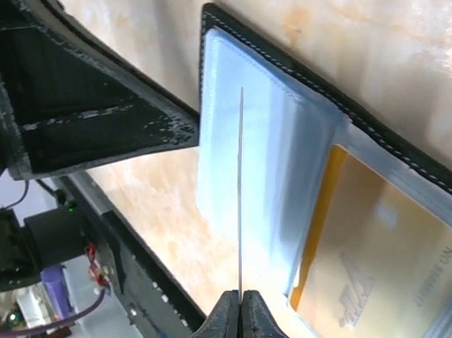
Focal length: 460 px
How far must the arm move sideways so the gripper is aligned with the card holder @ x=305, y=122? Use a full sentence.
The arm's lateral step to align the jaws with the card holder @ x=305, y=122 is 0.8 inches to the right.
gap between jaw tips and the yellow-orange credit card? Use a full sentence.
The gap from the gripper tips to the yellow-orange credit card is around 1.9 inches.
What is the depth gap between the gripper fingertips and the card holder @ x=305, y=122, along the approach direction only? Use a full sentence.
Projected onto the approach axis, the distance from the fingertips to the card holder @ x=305, y=122 comes to 1.9 inches.
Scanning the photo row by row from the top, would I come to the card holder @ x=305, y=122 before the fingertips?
Yes.
